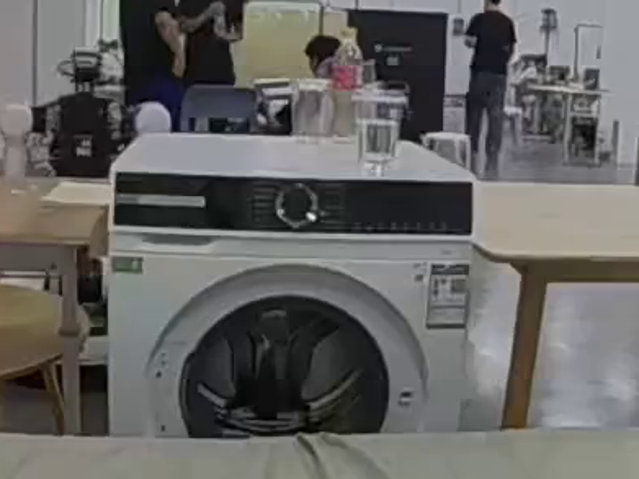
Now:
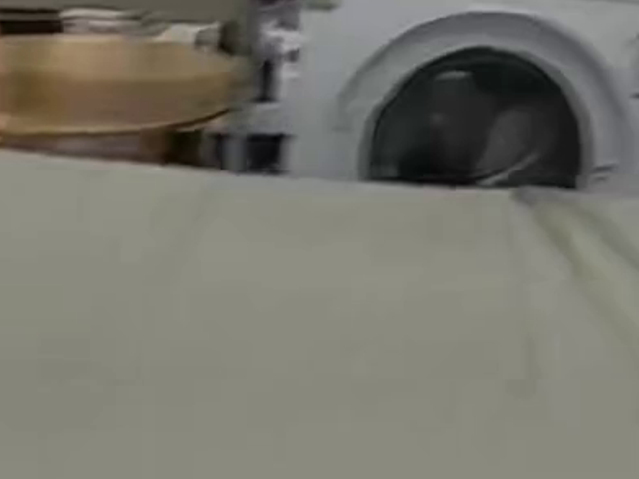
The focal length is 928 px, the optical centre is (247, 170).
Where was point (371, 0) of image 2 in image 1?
[172, 262]
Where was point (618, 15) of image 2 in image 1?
[403, 257]
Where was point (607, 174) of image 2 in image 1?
[407, 399]
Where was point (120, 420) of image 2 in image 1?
out of view
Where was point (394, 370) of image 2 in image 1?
out of view
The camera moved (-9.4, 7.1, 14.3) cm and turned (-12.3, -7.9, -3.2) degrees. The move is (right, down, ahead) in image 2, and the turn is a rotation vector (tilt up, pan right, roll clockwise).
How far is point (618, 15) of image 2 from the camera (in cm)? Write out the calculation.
Match in image 1: (403, 257)
Lens distortion: too large to triangulate
Depth by eye ~ 125.5 cm
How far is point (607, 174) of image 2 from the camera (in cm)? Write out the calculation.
Match in image 1: (407, 399)
Lens distortion: too large to triangulate
Depth by eye ~ 134.9 cm
